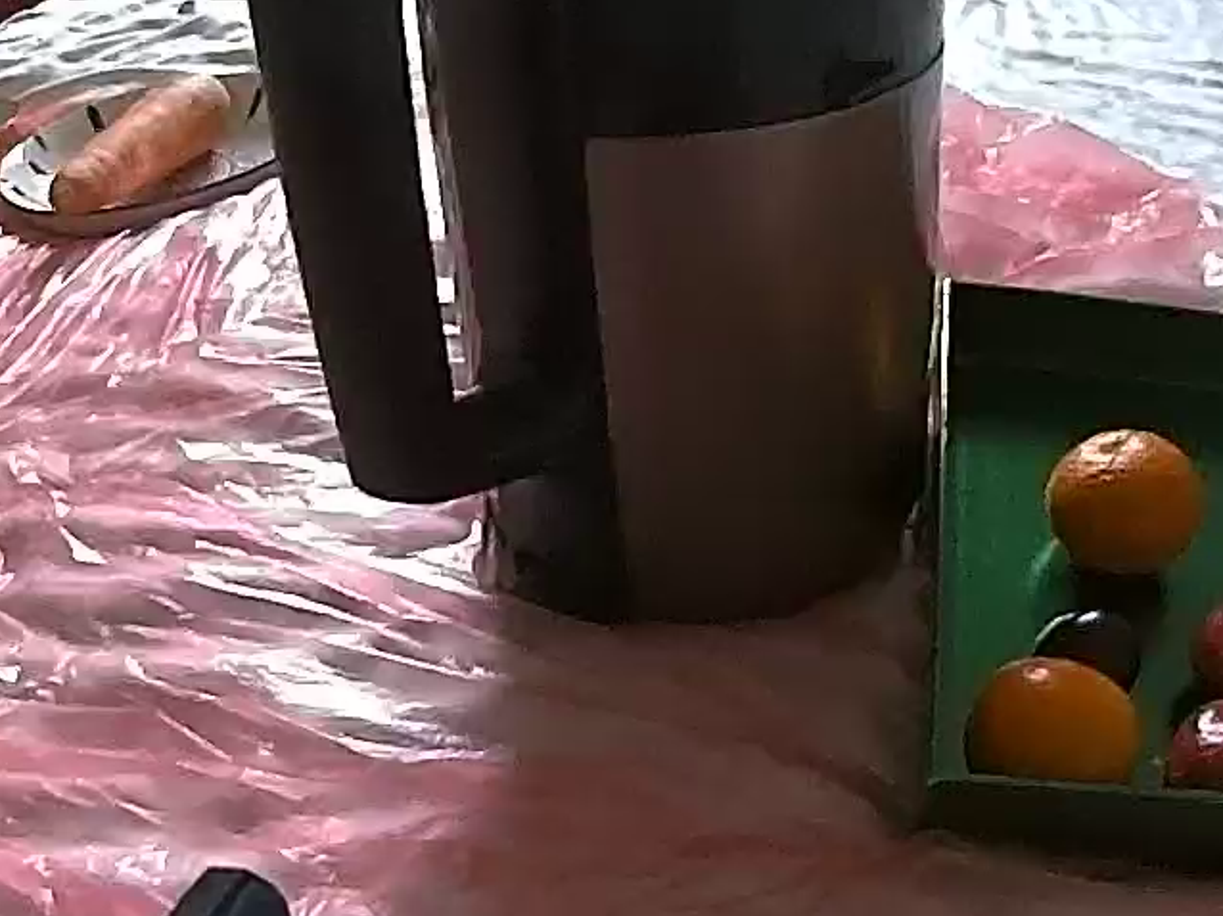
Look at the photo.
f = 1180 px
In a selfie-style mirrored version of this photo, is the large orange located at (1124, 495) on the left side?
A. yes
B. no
A
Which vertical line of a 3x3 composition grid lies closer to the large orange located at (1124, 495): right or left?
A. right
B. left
A
